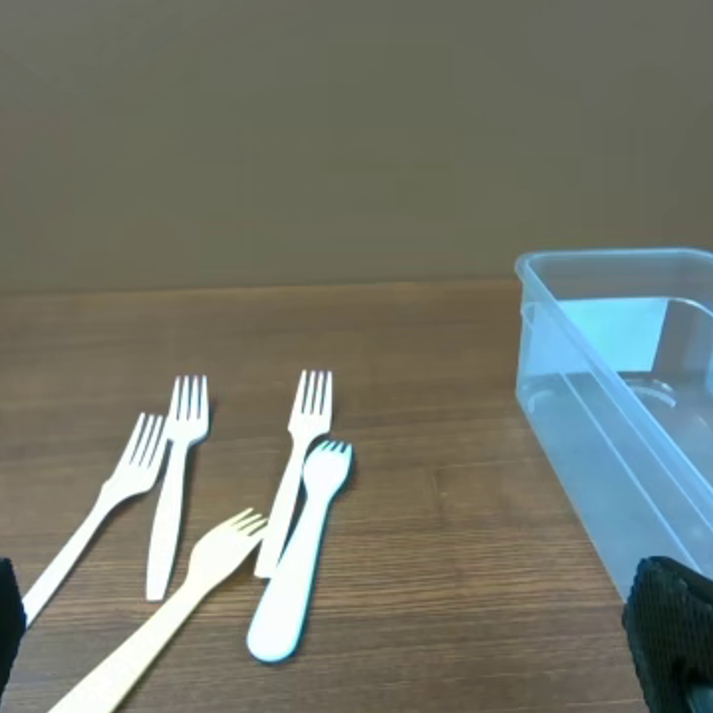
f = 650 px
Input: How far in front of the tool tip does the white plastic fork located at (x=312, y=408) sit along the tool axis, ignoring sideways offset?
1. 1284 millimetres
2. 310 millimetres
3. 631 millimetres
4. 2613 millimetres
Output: 2
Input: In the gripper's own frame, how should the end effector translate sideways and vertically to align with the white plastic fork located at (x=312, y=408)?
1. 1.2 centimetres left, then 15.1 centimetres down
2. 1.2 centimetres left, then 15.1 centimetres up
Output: 1
